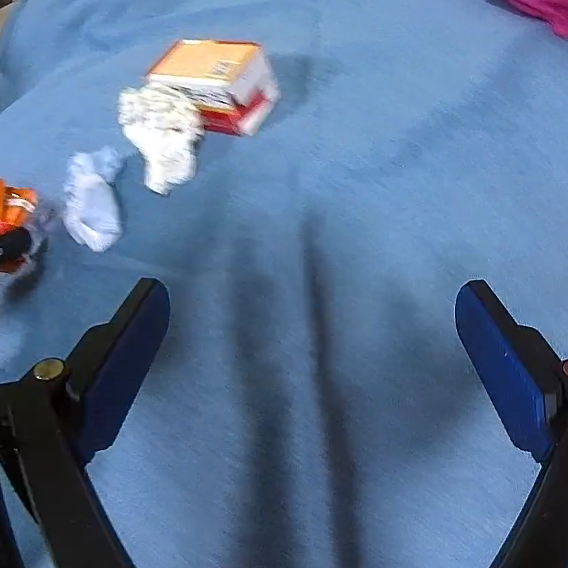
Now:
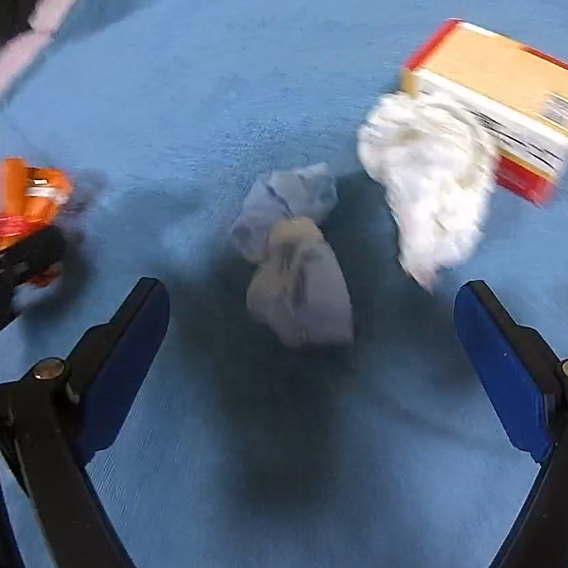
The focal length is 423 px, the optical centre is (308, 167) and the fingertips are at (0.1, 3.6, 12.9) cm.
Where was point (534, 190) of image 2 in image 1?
[231, 125]
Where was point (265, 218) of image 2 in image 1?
[73, 180]
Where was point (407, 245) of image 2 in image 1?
[148, 175]
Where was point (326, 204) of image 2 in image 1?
[112, 168]
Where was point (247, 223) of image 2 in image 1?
[68, 187]
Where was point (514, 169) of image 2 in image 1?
[212, 115]
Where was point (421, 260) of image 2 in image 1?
[156, 181]
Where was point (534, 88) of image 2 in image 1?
[210, 61]
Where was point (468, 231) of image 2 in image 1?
[184, 158]
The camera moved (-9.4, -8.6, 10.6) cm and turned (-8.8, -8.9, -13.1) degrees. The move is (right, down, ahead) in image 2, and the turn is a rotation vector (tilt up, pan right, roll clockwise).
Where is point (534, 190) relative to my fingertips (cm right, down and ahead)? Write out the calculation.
Match in image 1: (231, 125)
Lens distortion: too large to triangulate
Estimated depth ≈ 16.5 cm
Right of the camera ≈ 9.8 cm
Down from the camera ≈ 1.0 cm
From the fingertips = (right, down, depth) − fingertips = (9.8, 1.0, 16.5) − (0.1, 3.6, 12.9) = (9.7, -2.6, 3.6) cm
Between the fingers? no
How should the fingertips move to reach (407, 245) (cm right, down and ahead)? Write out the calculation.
Match in image 1: (148, 175)
Lens distortion: too large to triangulate
Estimated depth ≈ 16.2 cm
Right of the camera ≈ 3.9 cm
Down from the camera ≈ 3.1 cm
From the fingertips = (right, down, depth) − fingertips = (3.9, 3.1, 16.2) − (0.1, 3.6, 12.9) = (3.8, -0.5, 3.3) cm
Between the fingers? no
